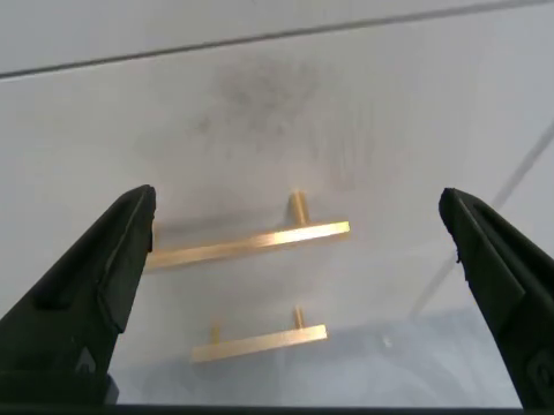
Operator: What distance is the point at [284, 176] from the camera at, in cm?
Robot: 30
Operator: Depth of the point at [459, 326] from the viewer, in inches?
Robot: 26
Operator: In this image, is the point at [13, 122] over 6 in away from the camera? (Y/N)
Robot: Y
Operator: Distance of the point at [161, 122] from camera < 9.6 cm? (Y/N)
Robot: N
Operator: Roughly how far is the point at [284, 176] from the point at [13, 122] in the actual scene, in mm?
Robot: 178
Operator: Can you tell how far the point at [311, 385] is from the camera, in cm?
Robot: 64
